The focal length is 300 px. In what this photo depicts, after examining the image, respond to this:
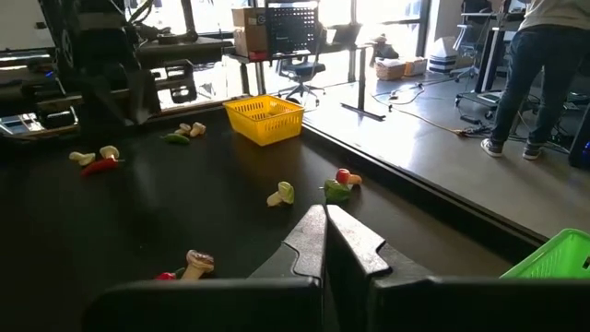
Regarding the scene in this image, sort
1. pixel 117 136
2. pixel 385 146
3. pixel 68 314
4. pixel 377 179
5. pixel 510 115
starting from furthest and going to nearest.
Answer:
pixel 385 146, pixel 510 115, pixel 117 136, pixel 377 179, pixel 68 314

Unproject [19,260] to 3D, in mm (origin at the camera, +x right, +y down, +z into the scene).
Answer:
(-302, 100, 316)

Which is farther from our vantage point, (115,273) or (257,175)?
(257,175)

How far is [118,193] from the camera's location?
0.43 metres

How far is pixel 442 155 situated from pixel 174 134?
2.36m

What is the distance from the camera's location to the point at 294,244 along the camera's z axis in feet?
0.24

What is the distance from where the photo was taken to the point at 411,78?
4.80 metres

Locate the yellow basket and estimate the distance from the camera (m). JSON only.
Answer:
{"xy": [265, 120], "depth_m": 0.534}

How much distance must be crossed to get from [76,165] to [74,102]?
0.23 m

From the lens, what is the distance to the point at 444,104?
3.67 metres

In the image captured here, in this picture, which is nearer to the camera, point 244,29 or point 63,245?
point 63,245

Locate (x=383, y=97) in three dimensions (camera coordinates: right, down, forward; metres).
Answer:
(1.134, -0.952, 4.047)

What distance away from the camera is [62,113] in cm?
36.2

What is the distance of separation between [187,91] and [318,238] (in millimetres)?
397

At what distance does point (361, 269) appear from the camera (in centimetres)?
6.3

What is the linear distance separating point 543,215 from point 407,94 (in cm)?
269.7

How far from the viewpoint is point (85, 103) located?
355mm

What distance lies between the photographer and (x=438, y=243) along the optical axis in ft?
1.04
